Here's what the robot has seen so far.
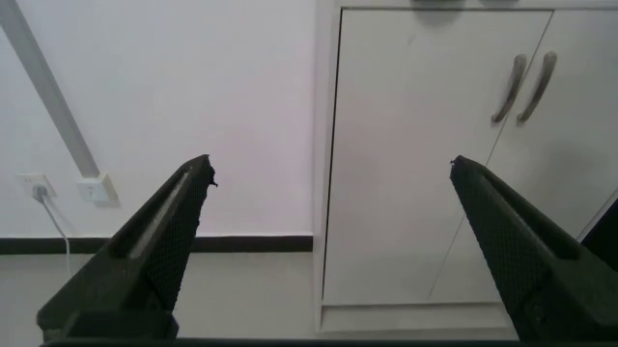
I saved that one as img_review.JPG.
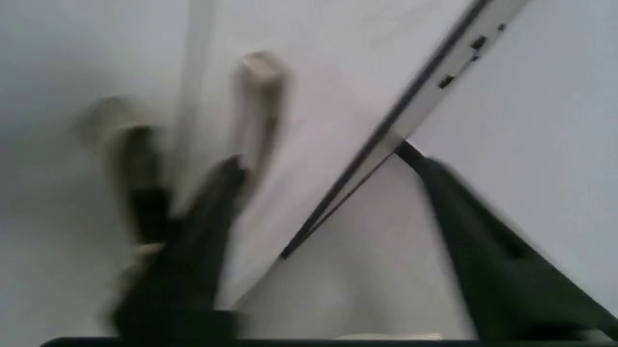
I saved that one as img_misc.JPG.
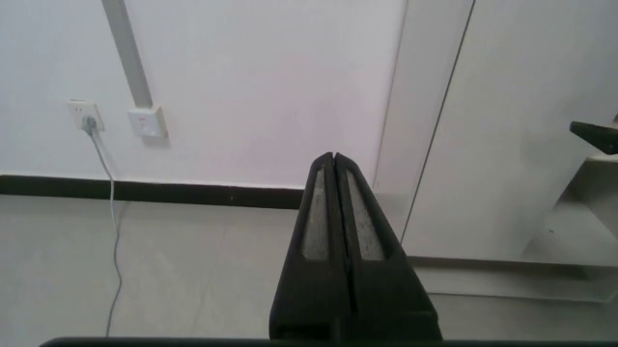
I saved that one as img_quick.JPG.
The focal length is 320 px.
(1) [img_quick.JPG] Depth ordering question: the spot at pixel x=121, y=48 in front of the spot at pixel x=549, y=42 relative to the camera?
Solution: No
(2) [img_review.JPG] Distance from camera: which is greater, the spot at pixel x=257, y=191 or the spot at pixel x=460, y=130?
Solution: That would be the spot at pixel x=257, y=191.
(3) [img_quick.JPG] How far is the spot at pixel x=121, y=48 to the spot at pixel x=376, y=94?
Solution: 60.3 cm or so.
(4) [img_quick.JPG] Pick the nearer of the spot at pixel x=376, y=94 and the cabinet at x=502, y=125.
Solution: The cabinet at x=502, y=125, by the look of it.
